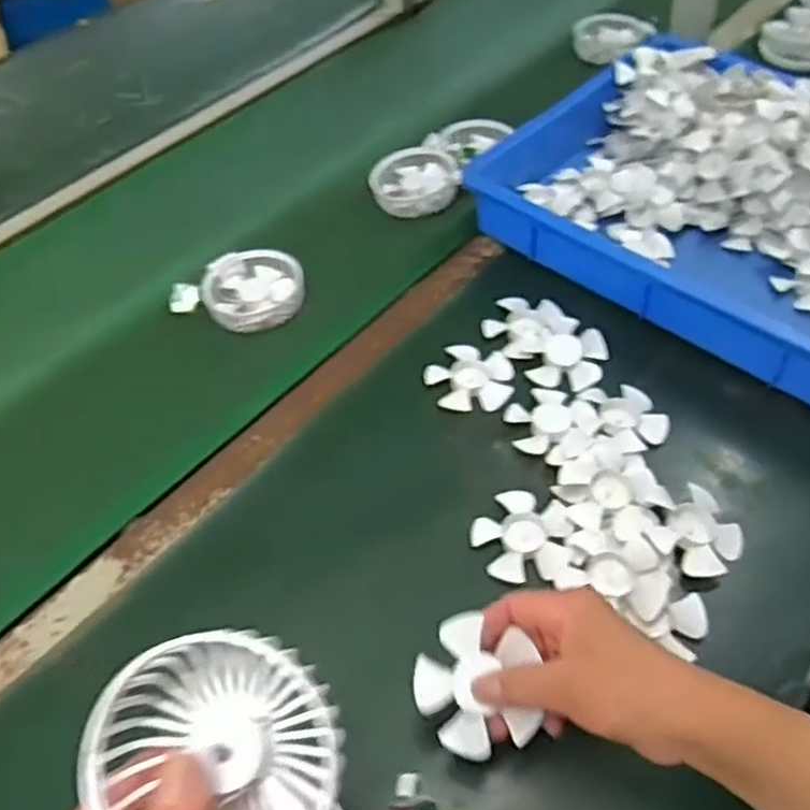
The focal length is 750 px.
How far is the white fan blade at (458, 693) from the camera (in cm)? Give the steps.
Edges: (478, 611), (478, 763)
Real size ≈ 8.7 cm
Size in the image = 763 - 611 = 152 px
Depth = focal length × real size / size in the image = 750 × 8.7 / 152 = 42.9 cm
